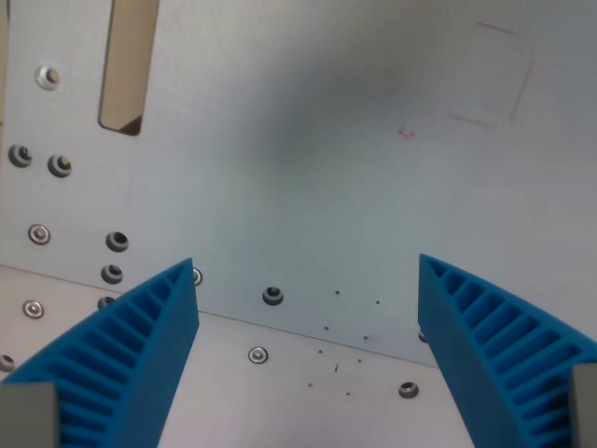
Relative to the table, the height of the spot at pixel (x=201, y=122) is 0 cm.
